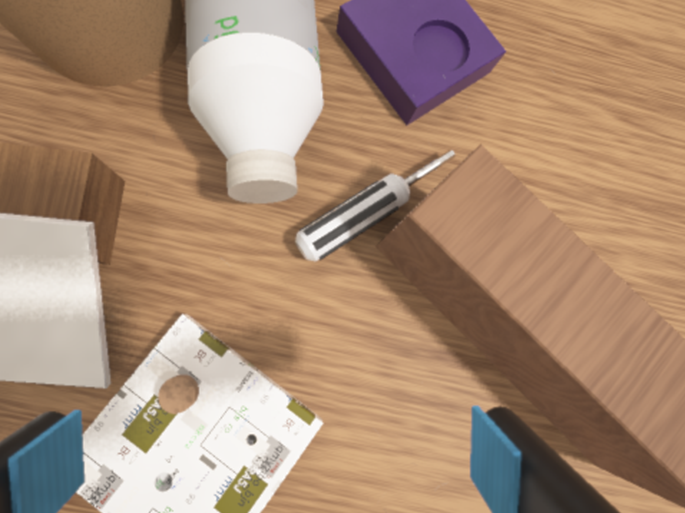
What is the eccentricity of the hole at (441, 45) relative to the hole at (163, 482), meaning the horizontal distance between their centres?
Approx. 10 inches
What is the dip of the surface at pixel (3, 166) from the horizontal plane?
Approx. 0°
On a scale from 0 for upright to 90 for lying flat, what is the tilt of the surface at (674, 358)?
Approx. 90°
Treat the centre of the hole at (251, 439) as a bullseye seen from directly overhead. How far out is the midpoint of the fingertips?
Approx. 1 inch
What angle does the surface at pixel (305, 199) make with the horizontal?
Approx. 0°
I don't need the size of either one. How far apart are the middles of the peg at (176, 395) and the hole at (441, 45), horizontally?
Approx. 8 inches
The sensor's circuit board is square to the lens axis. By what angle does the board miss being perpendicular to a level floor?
Approx. 78°
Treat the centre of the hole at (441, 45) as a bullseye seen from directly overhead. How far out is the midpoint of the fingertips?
Approx. 7 inches
